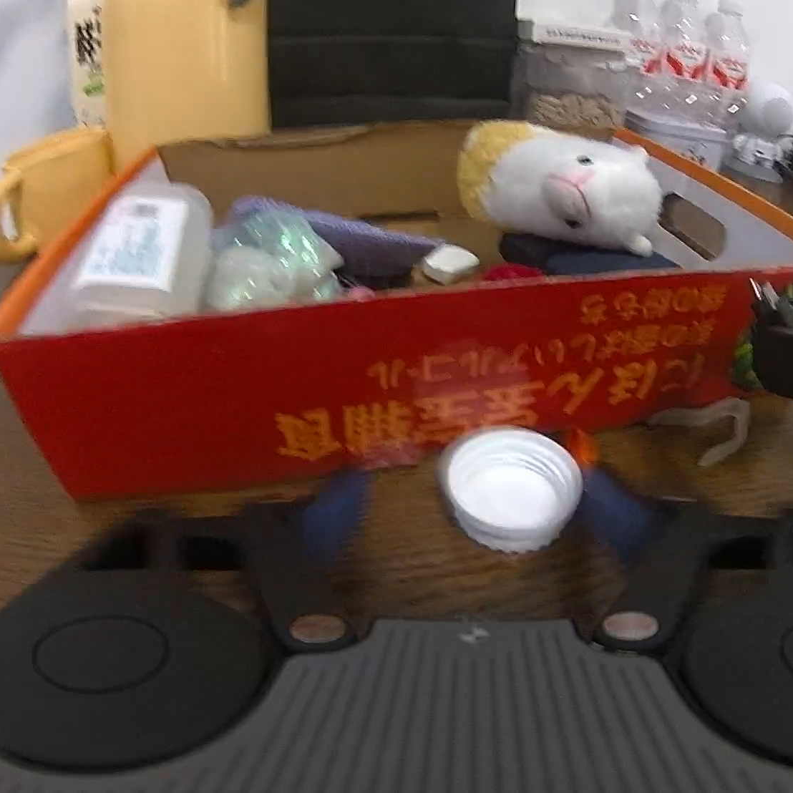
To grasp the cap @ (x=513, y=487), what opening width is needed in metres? 0.045 meters
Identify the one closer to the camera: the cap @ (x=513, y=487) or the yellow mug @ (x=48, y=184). The cap
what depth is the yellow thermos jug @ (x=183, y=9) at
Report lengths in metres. 0.275 meters
